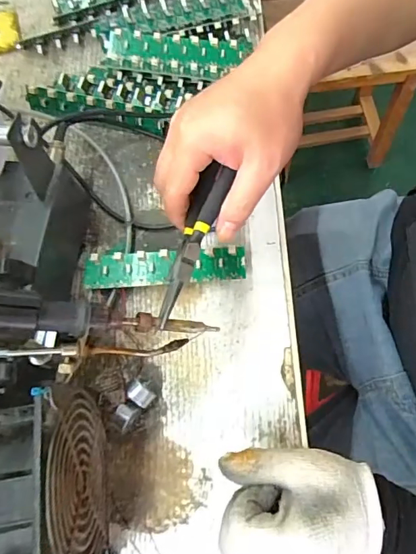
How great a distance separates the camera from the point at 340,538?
0.923 ft

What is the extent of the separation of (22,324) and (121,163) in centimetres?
23.5

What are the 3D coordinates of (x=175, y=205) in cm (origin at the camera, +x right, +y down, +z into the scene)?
(-1.8, -5.2, 33.0)

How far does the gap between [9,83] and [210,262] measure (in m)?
0.295

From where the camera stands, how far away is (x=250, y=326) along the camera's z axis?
0.398 metres

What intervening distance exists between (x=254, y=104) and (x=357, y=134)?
0.923m

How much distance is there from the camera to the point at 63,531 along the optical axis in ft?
0.931

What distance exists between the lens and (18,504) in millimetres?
264

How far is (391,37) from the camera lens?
341mm

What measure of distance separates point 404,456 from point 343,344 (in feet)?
0.445

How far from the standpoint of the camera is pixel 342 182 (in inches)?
46.25

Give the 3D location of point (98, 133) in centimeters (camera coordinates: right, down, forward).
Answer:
(-10.1, -14.5, 47.2)

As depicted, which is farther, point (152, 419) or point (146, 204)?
point (146, 204)

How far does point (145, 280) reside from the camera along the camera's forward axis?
0.406m

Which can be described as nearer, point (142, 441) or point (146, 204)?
point (142, 441)

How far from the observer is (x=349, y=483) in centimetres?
30.5

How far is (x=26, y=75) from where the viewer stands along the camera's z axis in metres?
0.501

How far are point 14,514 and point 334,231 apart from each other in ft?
1.273

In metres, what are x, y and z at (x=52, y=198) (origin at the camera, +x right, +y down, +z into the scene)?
(-0.114, -0.063, 0.378)

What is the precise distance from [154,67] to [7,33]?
174 millimetres
